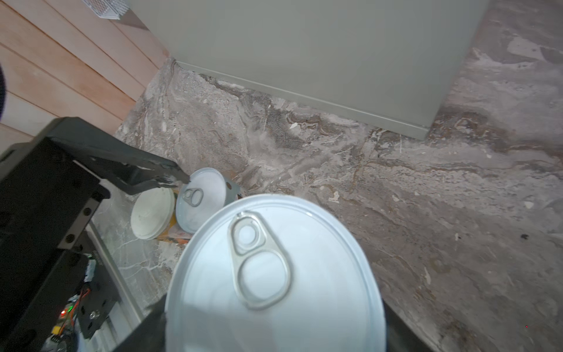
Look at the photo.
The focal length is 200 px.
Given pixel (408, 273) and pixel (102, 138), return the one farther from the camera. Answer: pixel (408, 273)
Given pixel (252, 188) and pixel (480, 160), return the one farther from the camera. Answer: pixel (252, 188)
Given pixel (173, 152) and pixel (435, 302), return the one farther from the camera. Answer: pixel (173, 152)
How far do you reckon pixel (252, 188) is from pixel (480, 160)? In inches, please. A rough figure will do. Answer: 10
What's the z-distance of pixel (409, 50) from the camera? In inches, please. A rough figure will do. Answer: 6
